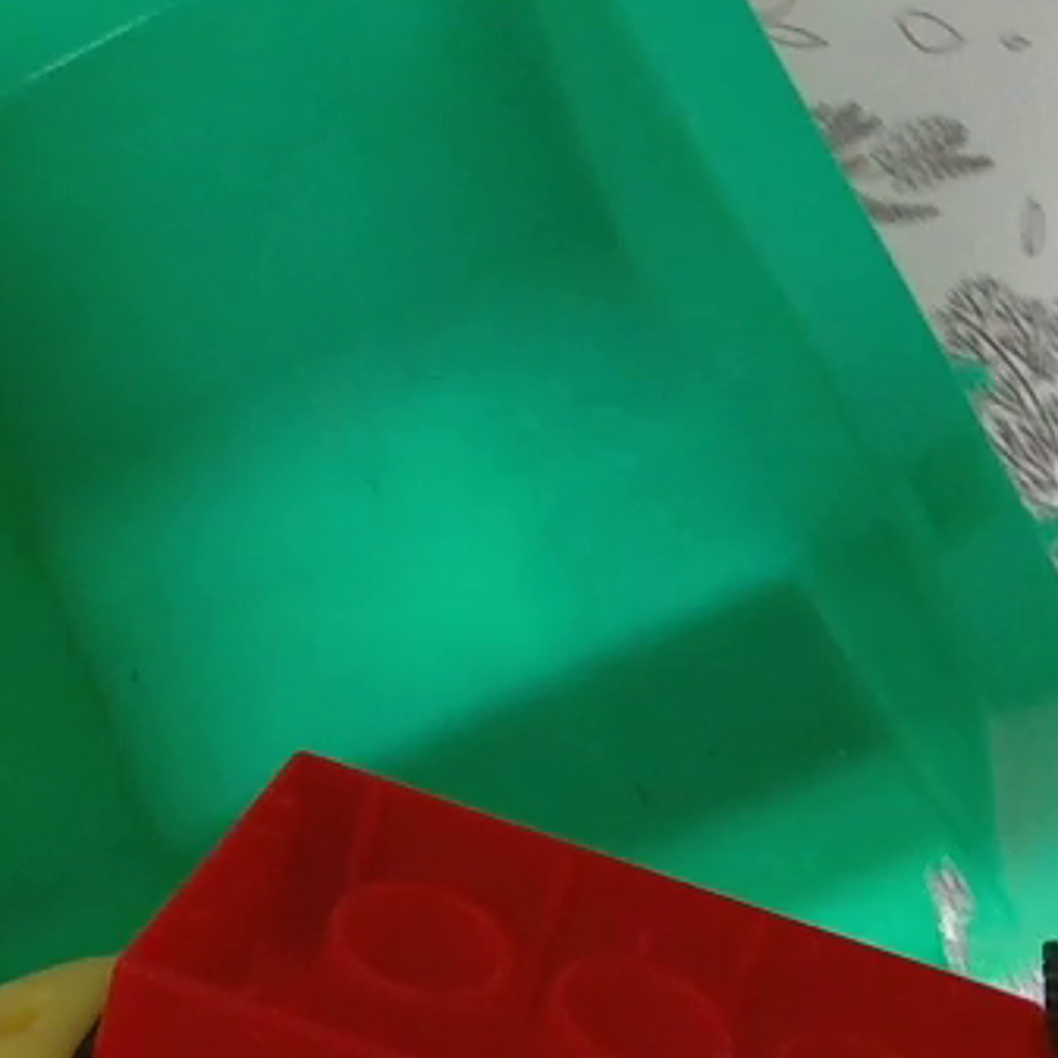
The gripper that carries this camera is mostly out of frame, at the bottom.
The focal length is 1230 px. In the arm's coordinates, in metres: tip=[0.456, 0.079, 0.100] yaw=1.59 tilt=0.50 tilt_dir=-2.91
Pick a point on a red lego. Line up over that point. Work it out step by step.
Red lego: at (569, 1043)
Going straight down, the gripper lands at: (593, 1021)
Gap right in the image ≈ 0.001 m
Gap up in the image ≈ 0.005 m
Image right, in the arm's axes = (cos(yaw), sin(yaw)) = (cos(1.59), sin(1.59)) = (-0.019, 1.000)
Image up, in the arm's axes = (-sin(yaw), cos(yaw)) = (-1.000, -0.019)
Move = gap right × image right + gap up × image up = 0.001 × (-0.019, 1.000) + 0.005 × (-1.000, -0.019) = (-0.005, 0.001) m
Target = tip + move = (0.456, 0.079) + (-0.005, 0.001) = (0.451, 0.080) m
Length of the move = √((-0.005)² + 0.001²) = 0.005 m
Lined up before the move (within 0.02 m)? 0.005 < 0.02, so yes
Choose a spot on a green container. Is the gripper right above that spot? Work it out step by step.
Green container: at (353, 431)
Going straight down, the gripper lands at: (593, 1021)
Gap right in the image ≈ -0.043 m
Gap up in the image ≈ 0.059 m
Image right, in the arm's axes = (cos(yaw), sin(yaw)) = (cos(1.59), sin(1.59)) = (-0.019, 1.000)
Image up, in the arm's axes = (-sin(yaw), cos(yaw)) = (-1.000, -0.019)
Move = gap right × image right + gap up × image up = -0.043 × (-0.019, 1.000) + 0.059 × (-1.000, -0.019) = (-0.058, -0.044) m
Target = tip + move = (0.456, 0.079) + (-0.058, -0.044) = (0.398, 0.035) m
Length of the move = √((-0.058)² + (-0.044)²) = 0.073 m
Lined up (within 0.02 m)? 0.073 ≥ 0.02, so no
